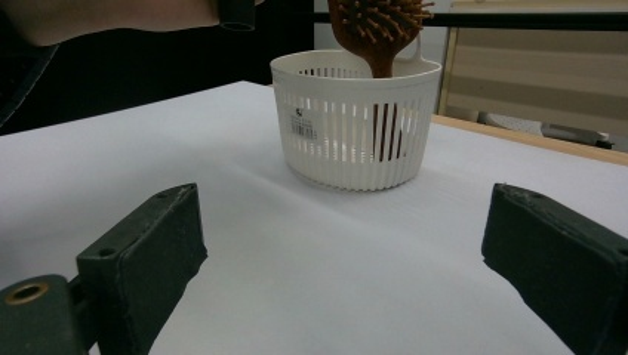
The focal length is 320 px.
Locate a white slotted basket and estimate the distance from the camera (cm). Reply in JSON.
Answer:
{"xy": [354, 126], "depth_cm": 25.6}

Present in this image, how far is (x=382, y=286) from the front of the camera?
7.72 inches

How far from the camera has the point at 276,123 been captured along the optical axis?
1.501 feet

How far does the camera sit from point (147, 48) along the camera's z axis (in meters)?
0.95

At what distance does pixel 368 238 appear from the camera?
9.28 inches

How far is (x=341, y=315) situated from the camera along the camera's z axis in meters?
0.18

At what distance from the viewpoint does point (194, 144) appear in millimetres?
403

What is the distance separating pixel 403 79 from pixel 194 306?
20.8cm

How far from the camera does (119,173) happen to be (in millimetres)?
337

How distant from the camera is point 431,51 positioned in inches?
54.79

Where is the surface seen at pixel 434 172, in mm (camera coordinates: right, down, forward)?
(121, -5, 321)

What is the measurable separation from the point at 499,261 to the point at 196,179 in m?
0.29

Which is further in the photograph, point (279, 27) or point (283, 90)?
point (279, 27)

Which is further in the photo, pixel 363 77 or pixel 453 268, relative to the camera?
pixel 363 77

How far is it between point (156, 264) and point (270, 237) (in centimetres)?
17.4

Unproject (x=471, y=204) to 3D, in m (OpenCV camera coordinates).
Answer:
(0.133, 0.023, 0.269)

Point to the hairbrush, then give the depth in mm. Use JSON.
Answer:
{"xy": [379, 28], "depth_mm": 256}

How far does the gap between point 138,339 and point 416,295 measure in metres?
0.16

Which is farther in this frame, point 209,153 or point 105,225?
point 209,153
